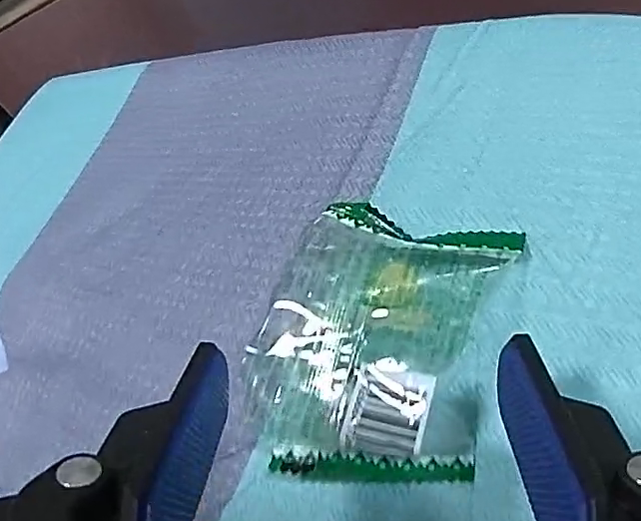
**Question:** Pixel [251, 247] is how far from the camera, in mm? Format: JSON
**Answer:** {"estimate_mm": 206}

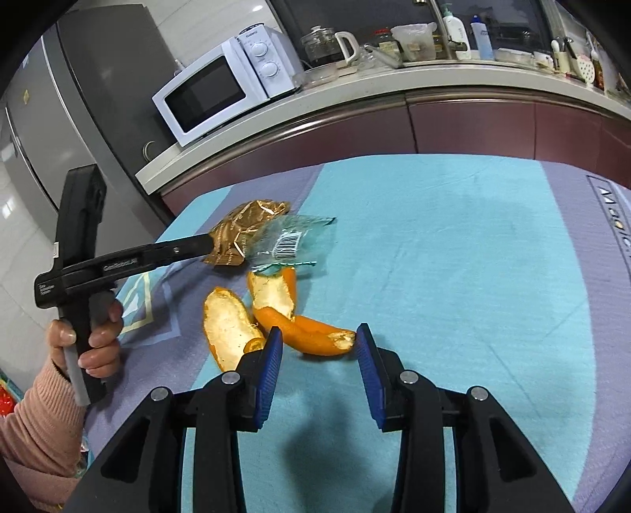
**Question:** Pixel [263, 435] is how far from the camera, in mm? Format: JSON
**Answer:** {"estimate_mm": 111}

